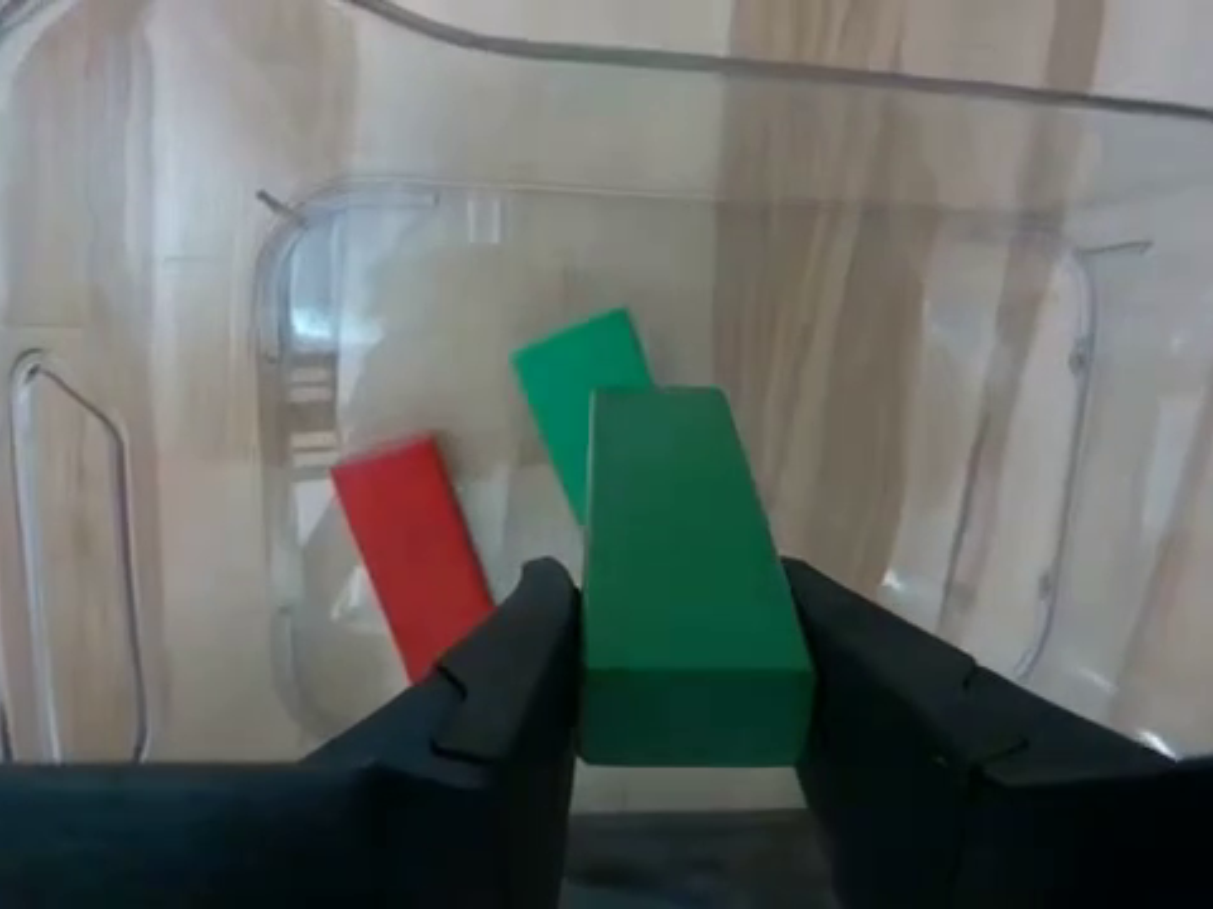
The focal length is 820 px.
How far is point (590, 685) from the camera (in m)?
0.084
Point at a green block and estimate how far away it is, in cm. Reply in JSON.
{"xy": [698, 670], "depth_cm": 8.3}
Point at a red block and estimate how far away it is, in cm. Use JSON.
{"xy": [400, 506], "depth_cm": 19.6}
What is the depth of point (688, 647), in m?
0.086
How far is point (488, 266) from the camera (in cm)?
19.9
